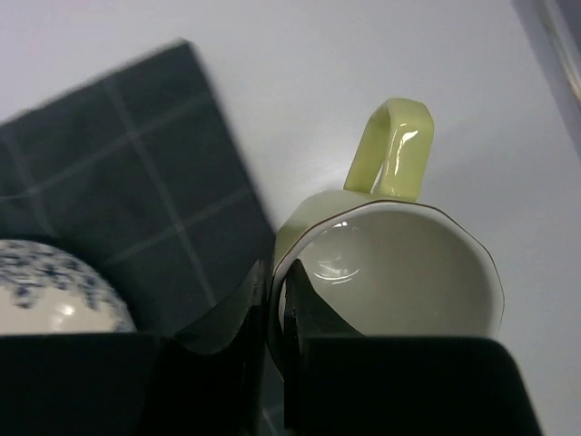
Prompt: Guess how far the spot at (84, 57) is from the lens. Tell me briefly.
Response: 30.7 cm.

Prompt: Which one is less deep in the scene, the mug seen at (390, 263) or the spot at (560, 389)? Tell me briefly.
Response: Should be the mug seen at (390, 263).

